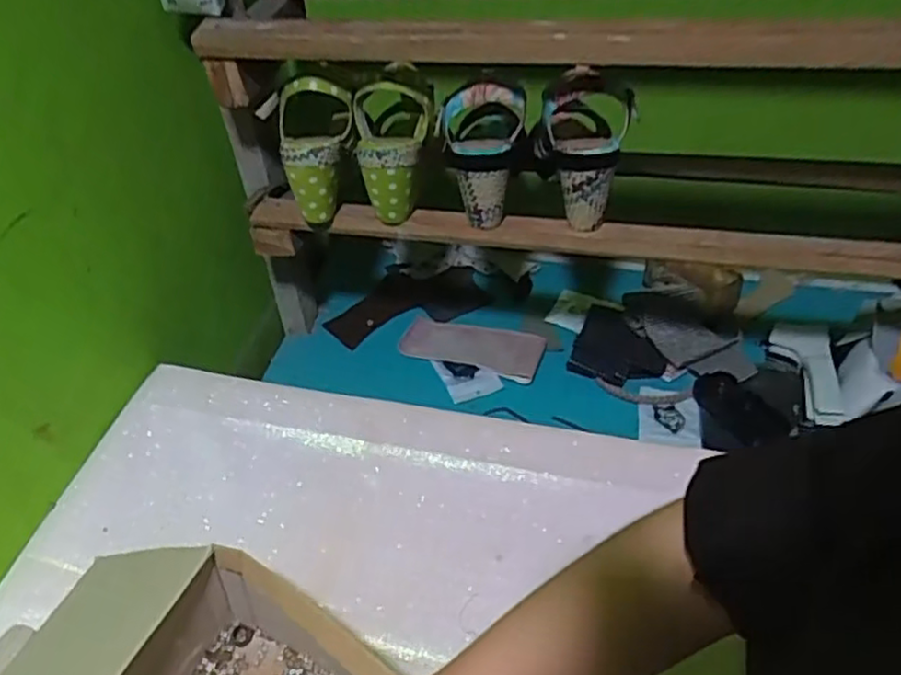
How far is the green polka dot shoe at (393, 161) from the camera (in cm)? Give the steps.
Edge pixels: (406, 85), (380, 220)
Real span parallel to the image plane ≈ 14.1 cm
Span in the image = sqrt((406 - 380)^2 + (220 - 85)^2) = 137 px
Focal length ≈ 700 px
Depth = focal length * real span / span in the image = 700 * 14.1 / 137 = 72.0 cm
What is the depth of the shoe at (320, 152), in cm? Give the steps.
Edge pixels: (318, 77), (311, 226)
Real span parallel to the image plane ≈ 15.5 cm
Span in the image = sqrt((318 - 311)^2 + (226 - 77)^2) = 149 px
Depth = focal length * real span / span in the image = 700 * 15.5 / 149 = 72.8 cm
